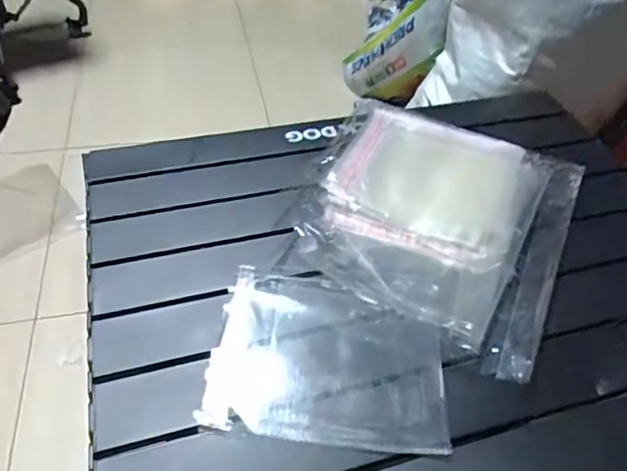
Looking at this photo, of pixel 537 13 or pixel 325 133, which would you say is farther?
pixel 537 13

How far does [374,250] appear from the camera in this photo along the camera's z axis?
0.50 metres

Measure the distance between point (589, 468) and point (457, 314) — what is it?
0.14 m

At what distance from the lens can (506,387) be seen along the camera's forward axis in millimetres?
406

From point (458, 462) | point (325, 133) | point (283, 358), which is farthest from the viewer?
point (325, 133)

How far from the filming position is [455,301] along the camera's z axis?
0.46 meters

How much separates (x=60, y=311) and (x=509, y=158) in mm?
806

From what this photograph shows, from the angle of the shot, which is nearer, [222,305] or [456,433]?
[456,433]

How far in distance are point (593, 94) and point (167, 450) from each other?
0.76 m

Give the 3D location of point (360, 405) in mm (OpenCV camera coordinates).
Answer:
(35, 127, 396)

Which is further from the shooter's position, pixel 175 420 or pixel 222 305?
pixel 222 305

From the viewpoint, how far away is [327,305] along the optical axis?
1.495ft

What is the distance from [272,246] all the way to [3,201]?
958 millimetres

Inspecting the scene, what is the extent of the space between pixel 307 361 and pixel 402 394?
3.06 inches

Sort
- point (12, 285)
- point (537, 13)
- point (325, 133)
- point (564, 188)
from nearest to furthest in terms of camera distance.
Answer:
point (564, 188) < point (325, 133) < point (537, 13) < point (12, 285)

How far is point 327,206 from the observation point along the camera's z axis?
526 mm

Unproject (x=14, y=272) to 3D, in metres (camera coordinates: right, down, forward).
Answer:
(-0.572, 0.071, 1.016)

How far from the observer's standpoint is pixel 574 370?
1.396 feet

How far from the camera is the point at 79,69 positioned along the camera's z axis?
156.3 cm

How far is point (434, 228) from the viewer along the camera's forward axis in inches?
20.13

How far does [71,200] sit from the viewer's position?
1208 millimetres

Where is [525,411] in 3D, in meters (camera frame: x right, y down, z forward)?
(0.159, 0.132, 0.398)

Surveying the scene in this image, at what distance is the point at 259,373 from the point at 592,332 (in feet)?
0.94
